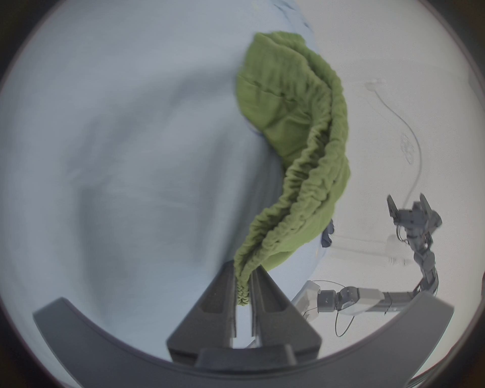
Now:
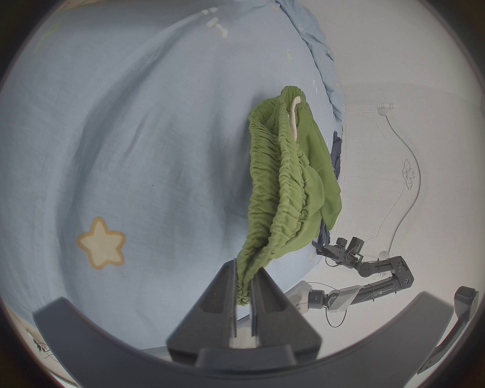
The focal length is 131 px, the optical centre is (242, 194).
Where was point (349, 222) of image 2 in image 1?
[352, 206]
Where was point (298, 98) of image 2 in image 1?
moved
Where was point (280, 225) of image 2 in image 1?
moved
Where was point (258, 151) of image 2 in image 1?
moved
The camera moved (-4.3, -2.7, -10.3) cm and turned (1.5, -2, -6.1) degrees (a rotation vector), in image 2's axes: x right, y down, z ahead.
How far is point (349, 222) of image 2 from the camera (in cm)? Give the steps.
Same point in image 1: (352, 206)
Lens distortion: too large to triangulate
Estimated depth ~ 75.0 cm
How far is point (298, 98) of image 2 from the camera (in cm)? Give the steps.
Same point in image 1: it moved, so can't triangulate
Estimated depth ~ 12.5 cm
